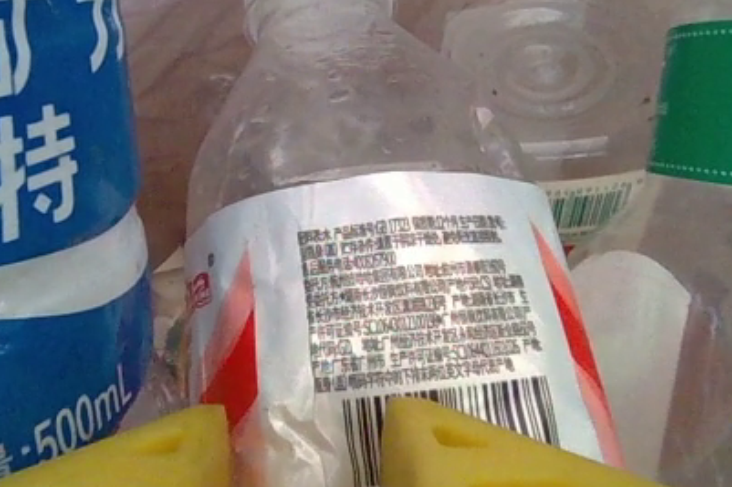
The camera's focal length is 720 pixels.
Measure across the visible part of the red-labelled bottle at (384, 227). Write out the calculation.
True size ≈ 5.7 cm
Opposite edges: (188, 293), (529, 179)
Apparent size = √((529 − 188)² + (293 − 179)²) = 360 px
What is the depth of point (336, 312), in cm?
9.7
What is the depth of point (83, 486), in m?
0.071
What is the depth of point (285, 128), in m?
0.117
